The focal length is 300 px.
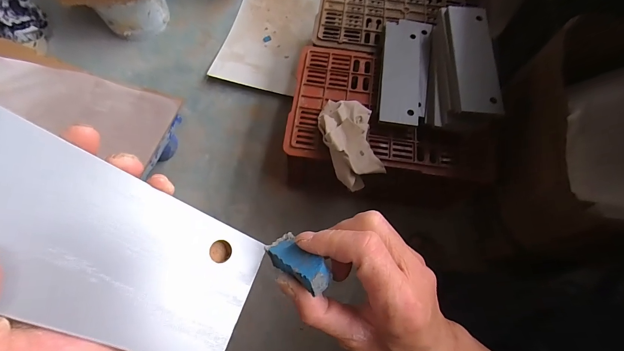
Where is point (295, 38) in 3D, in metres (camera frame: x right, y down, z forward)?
(-0.053, -0.450, 0.994)

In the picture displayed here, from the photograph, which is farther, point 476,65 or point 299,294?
point 476,65

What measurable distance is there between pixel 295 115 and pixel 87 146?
512 millimetres

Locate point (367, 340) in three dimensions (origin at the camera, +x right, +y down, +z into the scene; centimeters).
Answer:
(3.6, 10.7, 19.6)

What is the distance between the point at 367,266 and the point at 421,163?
0.501 meters

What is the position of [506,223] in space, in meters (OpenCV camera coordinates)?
(0.403, 0.100, 0.626)

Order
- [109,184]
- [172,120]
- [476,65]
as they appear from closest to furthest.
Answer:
1. [109,184]
2. [476,65]
3. [172,120]

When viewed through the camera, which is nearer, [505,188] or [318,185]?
[505,188]

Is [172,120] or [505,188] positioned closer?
[505,188]

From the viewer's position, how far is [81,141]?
0.541 ft

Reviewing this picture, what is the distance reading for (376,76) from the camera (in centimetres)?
69.7

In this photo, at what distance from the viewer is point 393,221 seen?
843mm

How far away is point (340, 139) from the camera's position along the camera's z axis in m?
0.599

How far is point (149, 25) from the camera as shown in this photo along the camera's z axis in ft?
3.090

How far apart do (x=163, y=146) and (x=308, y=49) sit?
1.409 feet

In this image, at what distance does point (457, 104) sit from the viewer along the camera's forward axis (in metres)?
0.573

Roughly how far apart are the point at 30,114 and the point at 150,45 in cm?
39.0

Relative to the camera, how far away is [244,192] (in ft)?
2.757

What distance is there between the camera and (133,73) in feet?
3.027

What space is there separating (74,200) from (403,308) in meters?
0.190

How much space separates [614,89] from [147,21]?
1177mm

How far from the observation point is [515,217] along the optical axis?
23.36 inches

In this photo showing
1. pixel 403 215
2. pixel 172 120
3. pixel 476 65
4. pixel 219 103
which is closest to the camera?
pixel 476 65
